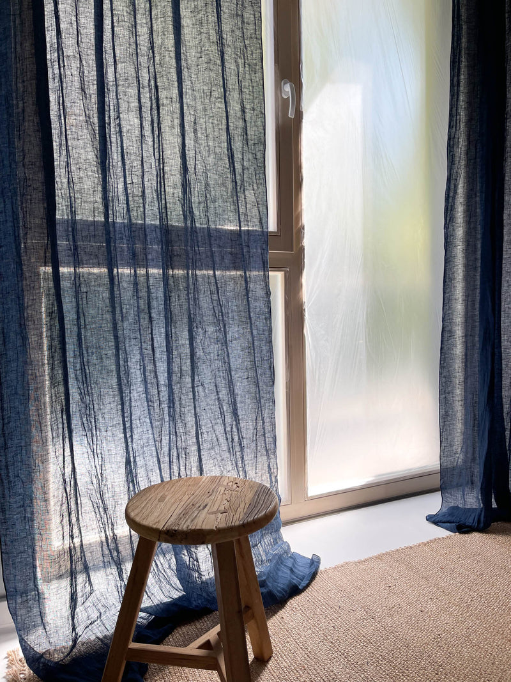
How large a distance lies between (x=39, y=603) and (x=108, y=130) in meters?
1.22

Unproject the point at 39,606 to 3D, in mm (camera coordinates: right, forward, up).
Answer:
(-541, 1245, -663)

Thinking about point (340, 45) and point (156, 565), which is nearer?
point (156, 565)

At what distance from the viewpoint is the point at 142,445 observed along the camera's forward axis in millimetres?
1389

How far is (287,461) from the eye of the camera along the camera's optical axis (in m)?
1.90

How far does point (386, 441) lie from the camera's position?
214cm

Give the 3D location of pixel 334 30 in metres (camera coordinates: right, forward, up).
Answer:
(0.29, 1.86, 1.16)

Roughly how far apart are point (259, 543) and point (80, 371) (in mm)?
776

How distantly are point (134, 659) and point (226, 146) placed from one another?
134 cm

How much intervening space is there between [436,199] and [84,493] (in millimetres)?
1798

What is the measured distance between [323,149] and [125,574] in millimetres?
1595

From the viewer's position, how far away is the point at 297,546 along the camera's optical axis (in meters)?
1.79

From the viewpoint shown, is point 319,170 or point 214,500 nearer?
point 214,500

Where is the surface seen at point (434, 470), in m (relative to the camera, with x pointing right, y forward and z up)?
(0.82, 2.27, -0.59)

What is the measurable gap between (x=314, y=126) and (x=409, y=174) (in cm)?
48

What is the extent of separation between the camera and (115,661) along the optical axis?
3.46 ft

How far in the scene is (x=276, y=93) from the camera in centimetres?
177

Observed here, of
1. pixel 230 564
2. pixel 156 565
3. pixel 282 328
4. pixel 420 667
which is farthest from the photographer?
pixel 282 328

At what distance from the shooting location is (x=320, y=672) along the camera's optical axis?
120cm

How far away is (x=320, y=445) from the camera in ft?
6.52

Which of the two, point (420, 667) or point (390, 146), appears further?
point (390, 146)

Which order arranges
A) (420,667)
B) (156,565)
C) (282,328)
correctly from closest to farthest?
(420,667) → (156,565) → (282,328)

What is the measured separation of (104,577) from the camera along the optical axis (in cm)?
136
